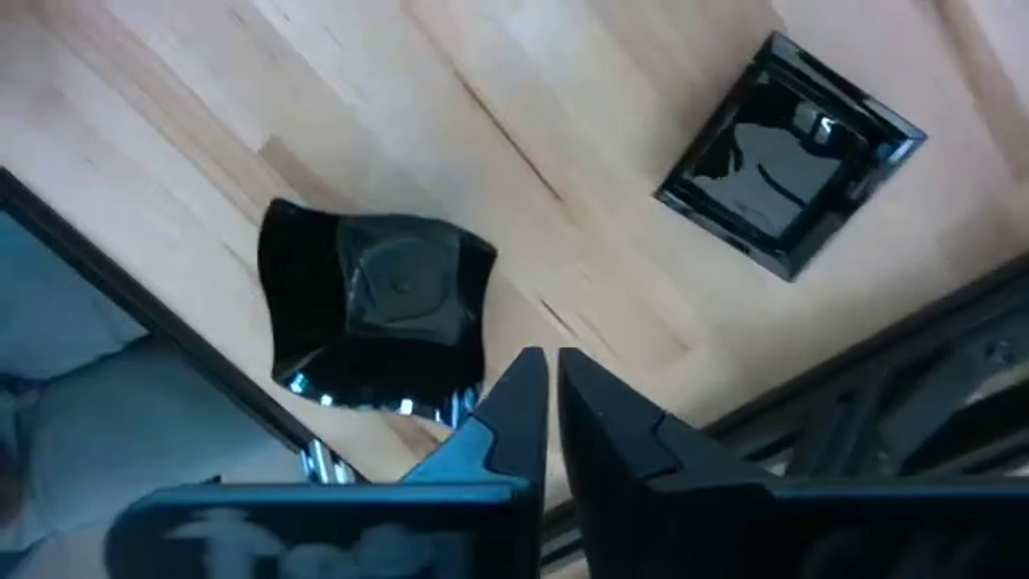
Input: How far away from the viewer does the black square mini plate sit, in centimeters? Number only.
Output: 17.4
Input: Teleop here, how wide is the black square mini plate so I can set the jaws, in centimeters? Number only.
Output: 5.8
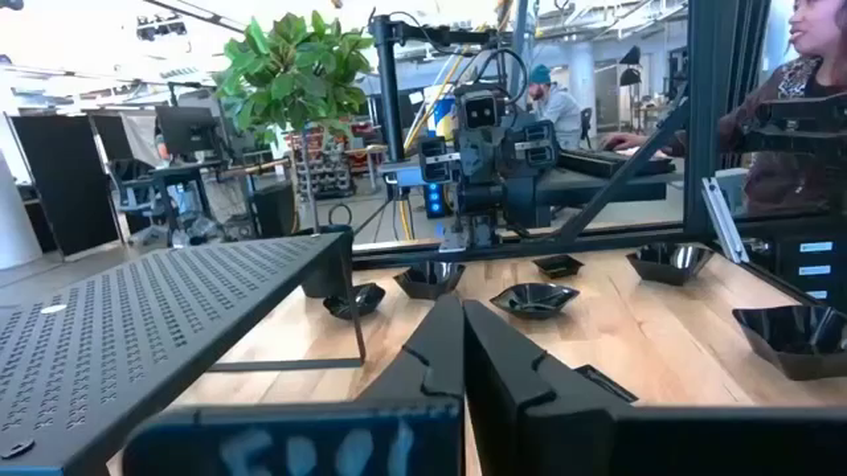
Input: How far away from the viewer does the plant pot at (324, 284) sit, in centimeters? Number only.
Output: 72.9
